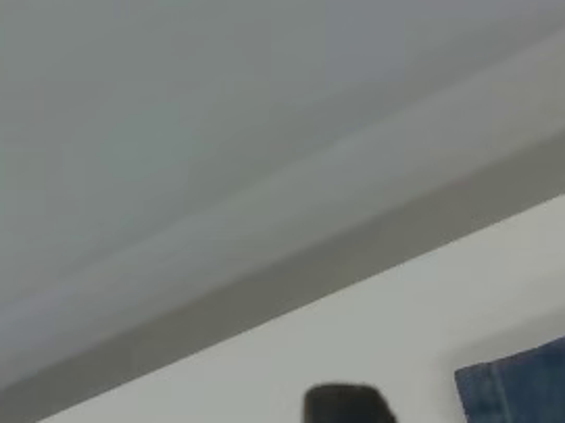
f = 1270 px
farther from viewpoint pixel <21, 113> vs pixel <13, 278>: pixel <13, 278>
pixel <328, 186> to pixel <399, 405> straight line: 4.7 in
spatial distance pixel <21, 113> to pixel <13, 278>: 5.4 in
